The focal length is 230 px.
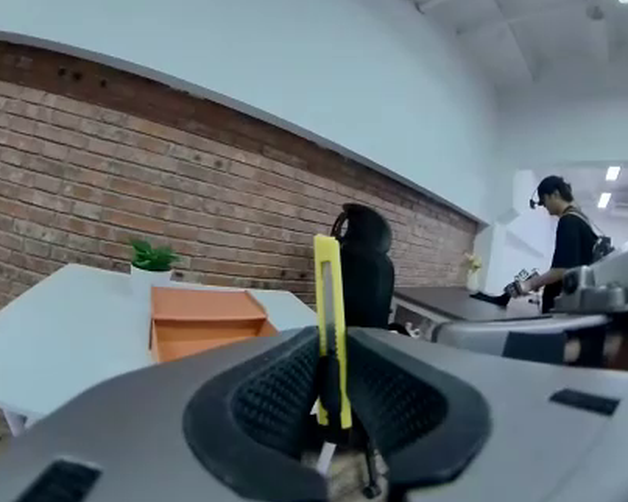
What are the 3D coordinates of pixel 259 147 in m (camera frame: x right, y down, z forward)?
(-0.250, -0.455, 0.971)

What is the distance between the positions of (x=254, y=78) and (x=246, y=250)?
72.5 cm

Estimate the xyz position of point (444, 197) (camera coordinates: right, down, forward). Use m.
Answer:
(0.987, -0.385, 1.581)

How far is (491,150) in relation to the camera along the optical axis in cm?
202.0

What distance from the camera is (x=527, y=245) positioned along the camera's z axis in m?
2.53

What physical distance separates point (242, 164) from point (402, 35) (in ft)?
4.57

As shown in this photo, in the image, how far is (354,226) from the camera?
2.920 ft

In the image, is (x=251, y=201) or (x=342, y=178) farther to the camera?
(x=342, y=178)

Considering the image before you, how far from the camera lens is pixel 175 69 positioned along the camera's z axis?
617 millimetres

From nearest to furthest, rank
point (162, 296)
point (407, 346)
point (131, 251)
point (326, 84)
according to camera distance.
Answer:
point (407, 346) → point (162, 296) → point (131, 251) → point (326, 84)

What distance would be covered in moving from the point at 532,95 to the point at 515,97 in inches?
8.46

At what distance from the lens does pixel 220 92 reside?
718mm

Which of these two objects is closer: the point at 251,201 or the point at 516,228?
the point at 251,201

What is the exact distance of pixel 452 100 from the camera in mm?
1485

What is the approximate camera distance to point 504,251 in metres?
2.25

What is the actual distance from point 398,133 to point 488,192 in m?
1.60

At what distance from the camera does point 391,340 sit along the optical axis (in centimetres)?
9.4

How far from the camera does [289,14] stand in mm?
741

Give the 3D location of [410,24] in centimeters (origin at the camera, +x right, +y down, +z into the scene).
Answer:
(67.3, -159.1, 111.4)

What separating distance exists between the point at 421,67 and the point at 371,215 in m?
1.33

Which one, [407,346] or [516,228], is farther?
[516,228]

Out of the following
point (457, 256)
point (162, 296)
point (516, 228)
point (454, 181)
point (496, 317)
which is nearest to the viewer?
point (162, 296)

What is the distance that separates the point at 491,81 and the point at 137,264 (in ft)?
11.69
